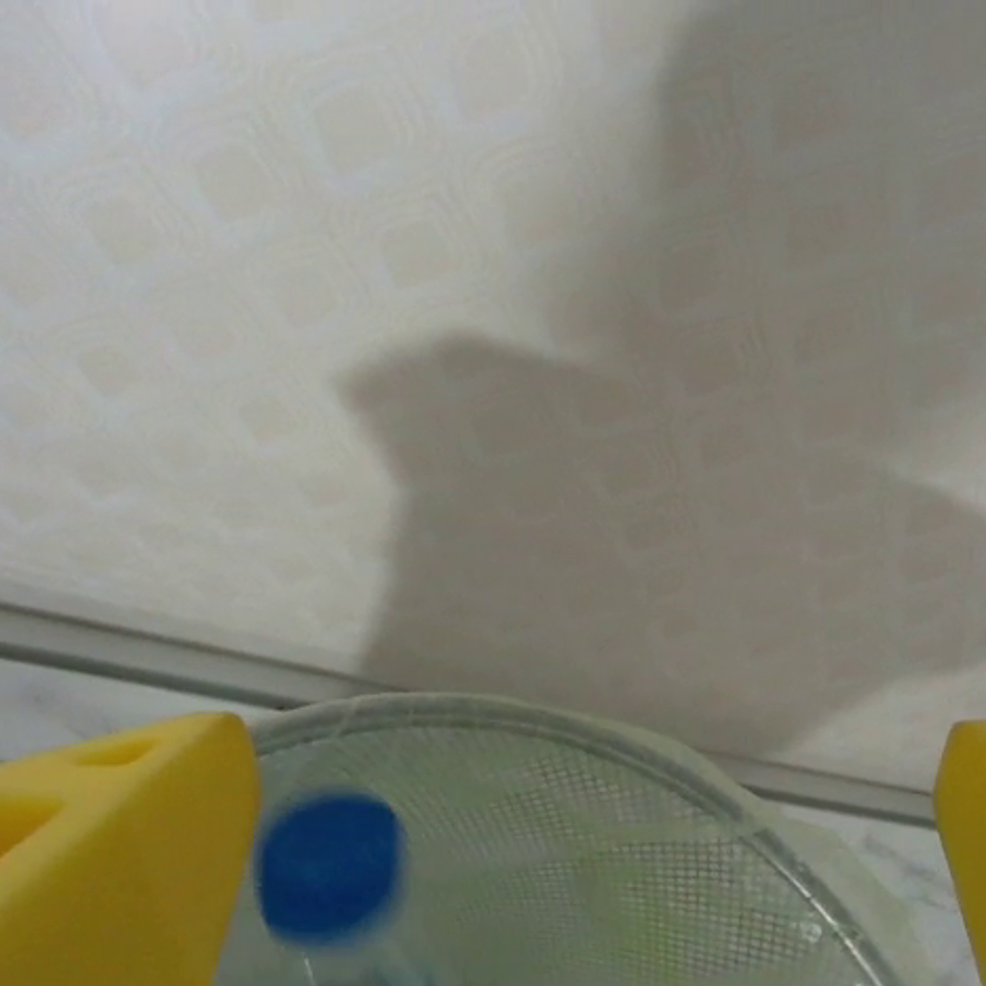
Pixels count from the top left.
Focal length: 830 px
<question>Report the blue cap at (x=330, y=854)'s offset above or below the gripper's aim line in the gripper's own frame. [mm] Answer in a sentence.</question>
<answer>For the arm to point straight at the blue cap at (x=330, y=854), its up/down shift in gripper coordinates is 92 millimeters down.</answer>
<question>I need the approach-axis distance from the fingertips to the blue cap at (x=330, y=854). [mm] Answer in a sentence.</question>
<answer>The along-axis distance from the fingertips to the blue cap at (x=330, y=854) works out to 57 millimeters.</answer>
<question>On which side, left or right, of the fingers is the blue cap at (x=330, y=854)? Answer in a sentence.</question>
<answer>Measured against the claw, the blue cap at (x=330, y=854) lies left.</answer>
